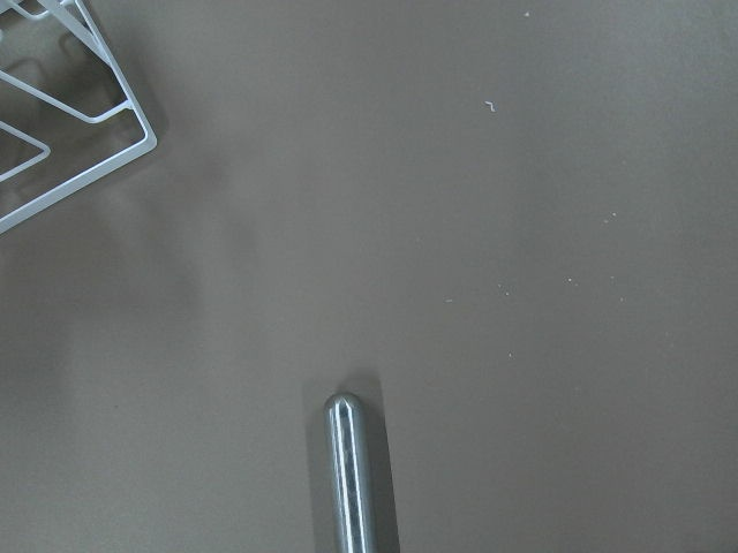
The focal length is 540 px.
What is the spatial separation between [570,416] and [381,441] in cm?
11.4

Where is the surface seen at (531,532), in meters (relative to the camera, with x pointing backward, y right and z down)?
(-0.318, 0.096, 0.150)

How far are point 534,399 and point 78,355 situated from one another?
0.279 m

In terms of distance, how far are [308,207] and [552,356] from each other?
0.572ft

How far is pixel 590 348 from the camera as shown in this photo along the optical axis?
1.061 feet

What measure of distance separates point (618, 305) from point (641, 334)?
0.022m

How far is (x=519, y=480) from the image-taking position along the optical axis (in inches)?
12.58

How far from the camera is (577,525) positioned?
1.041ft

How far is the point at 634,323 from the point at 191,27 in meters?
0.331

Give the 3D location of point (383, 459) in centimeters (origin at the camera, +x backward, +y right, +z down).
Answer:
(-32.2, 0.8, 10.8)

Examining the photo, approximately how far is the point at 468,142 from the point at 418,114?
0.118ft

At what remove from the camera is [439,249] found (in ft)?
1.080

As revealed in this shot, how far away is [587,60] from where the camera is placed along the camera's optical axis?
33.4 cm

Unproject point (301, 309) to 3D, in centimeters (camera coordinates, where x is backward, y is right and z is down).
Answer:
(-32.9, -4.2, 1.8)

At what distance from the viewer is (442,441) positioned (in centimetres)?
32.2

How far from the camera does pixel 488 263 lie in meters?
0.328

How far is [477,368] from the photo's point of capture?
0.324m

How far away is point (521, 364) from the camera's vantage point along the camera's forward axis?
0.324 meters
